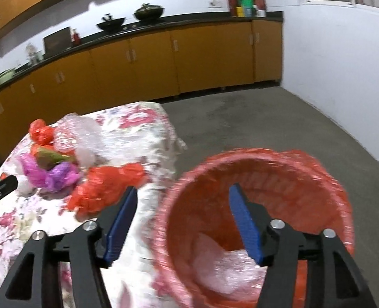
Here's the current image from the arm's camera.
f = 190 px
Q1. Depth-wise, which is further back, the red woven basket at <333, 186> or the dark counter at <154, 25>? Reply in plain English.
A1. Of the two, the red woven basket at <333, 186> and the dark counter at <154, 25>, the farther is the dark counter.

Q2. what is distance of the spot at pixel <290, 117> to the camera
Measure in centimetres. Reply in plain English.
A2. Measured from the camera, the spot at pixel <290, 117> is 135.0 cm away.

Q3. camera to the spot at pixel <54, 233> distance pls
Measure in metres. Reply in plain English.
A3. The spot at pixel <54, 233> appears at a camera distance of 0.219 m.

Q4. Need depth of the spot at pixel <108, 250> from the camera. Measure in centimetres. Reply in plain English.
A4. The spot at pixel <108, 250> appears at a camera distance of 6.4 cm.

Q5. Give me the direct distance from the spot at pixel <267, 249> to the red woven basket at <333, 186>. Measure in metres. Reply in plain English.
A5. Going straight from the spot at pixel <267, 249> to the red woven basket at <333, 186> covers 0.253 m.

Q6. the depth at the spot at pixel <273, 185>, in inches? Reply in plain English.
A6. The estimated depth of the spot at pixel <273, 185> from the camera is 12.8 in.

